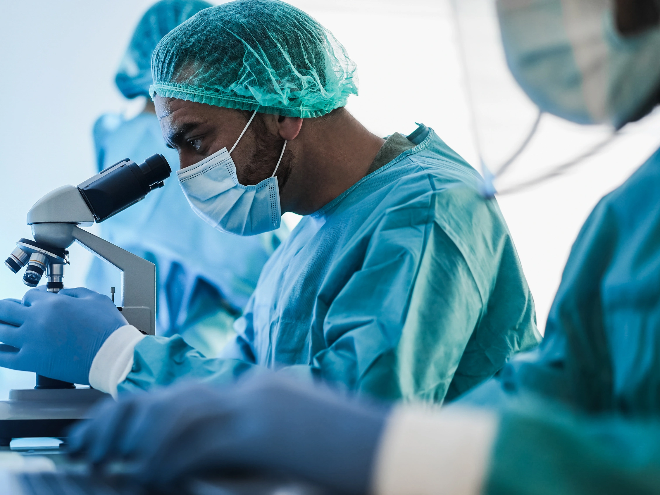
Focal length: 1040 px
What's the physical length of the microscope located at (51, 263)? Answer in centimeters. Approximately 36.7 cm.
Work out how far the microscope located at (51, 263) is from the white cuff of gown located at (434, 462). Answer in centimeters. Approximately 80.0 cm.
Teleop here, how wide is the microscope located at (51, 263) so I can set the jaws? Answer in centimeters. Approximately 19.6 cm.
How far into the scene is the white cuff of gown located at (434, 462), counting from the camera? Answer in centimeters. Approximately 62.6 cm.
